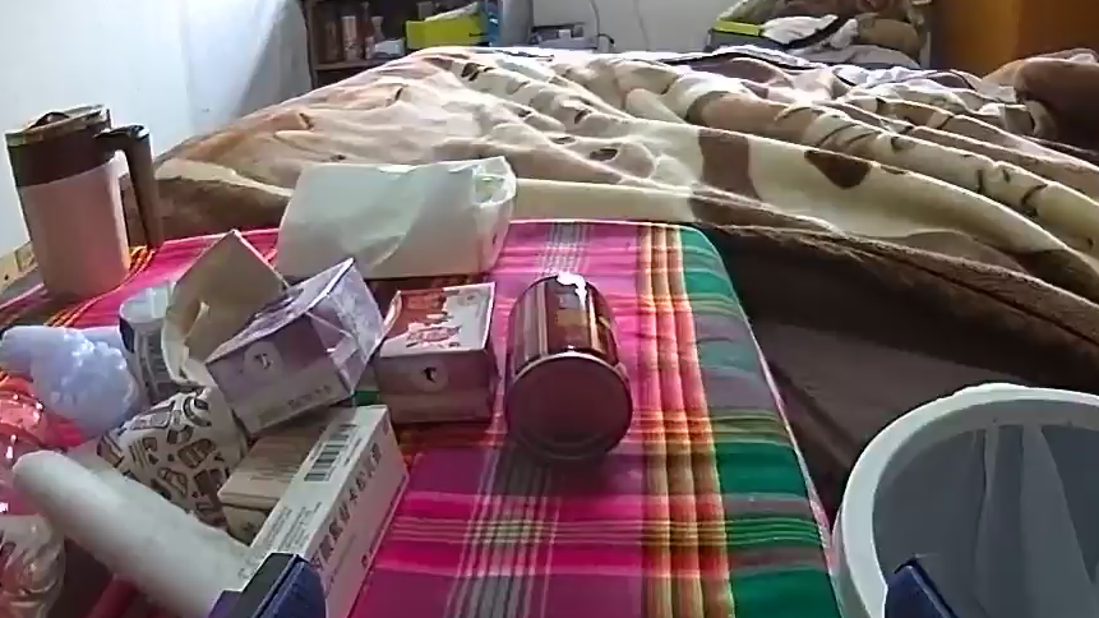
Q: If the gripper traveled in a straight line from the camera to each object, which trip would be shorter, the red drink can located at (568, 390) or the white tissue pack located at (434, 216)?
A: The red drink can.
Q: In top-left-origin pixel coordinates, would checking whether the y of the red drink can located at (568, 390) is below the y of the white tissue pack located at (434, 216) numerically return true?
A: No.
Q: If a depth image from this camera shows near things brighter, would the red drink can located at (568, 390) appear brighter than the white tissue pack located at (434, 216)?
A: Yes.
